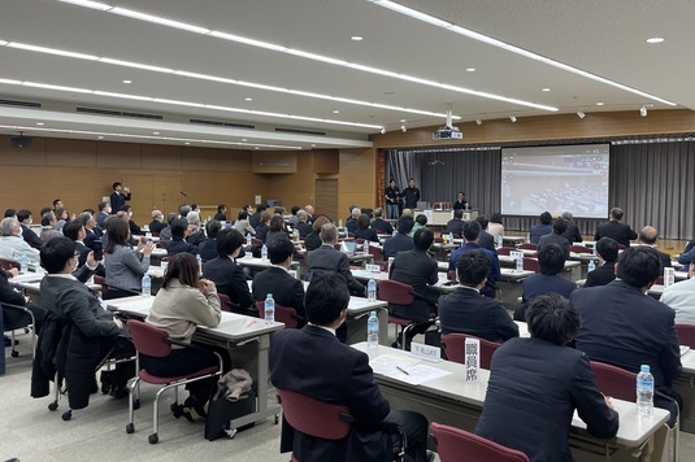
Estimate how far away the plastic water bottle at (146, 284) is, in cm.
575.8
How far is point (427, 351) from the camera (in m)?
3.50
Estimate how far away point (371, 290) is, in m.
5.52
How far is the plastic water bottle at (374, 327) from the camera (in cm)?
380.3
